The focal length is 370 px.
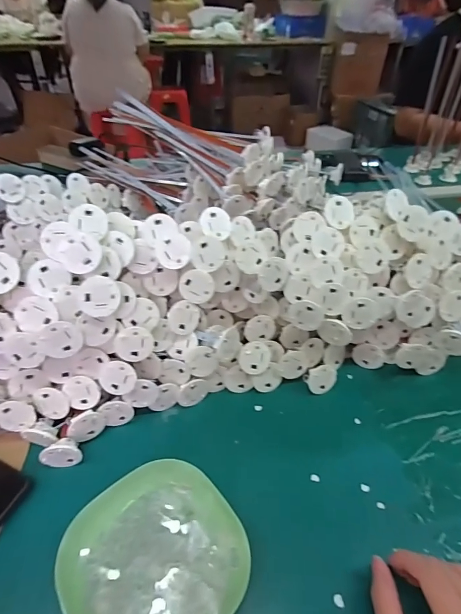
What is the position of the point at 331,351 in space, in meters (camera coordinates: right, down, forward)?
(0.130, 0.056, 0.475)

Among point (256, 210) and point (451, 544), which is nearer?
point (451, 544)

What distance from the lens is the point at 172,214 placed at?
55.0 centimetres

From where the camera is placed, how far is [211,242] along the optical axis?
0.40 m

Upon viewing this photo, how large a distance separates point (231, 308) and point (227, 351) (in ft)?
0.21

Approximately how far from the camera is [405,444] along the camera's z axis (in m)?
0.42

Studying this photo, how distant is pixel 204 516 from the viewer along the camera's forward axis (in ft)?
1.14

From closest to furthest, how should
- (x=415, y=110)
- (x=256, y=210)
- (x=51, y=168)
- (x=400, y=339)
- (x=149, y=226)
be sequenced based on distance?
(x=149, y=226) < (x=400, y=339) < (x=256, y=210) < (x=51, y=168) < (x=415, y=110)

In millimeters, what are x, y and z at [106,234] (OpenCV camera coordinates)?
(-129, -76, 384)

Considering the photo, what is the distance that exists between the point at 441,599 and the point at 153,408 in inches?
11.96

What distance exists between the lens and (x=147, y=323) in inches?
15.78

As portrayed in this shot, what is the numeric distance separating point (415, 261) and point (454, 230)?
9.3cm

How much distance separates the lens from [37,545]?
35.2 cm

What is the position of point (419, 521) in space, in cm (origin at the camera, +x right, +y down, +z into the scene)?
(18.1, 20.5, 35.7)

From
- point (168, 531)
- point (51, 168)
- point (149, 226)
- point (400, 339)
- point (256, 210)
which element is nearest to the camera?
point (168, 531)

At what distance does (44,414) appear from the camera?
0.40 m

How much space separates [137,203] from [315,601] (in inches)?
23.49

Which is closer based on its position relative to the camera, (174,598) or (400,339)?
(174,598)

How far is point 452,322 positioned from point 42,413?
47.9 centimetres

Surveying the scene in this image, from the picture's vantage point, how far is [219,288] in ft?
1.40

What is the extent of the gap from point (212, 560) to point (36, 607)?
0.503 ft

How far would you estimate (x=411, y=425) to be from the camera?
1.416ft
